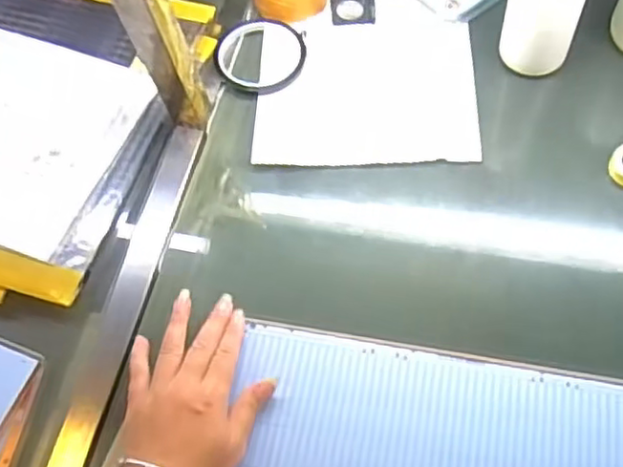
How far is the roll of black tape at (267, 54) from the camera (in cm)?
65.2
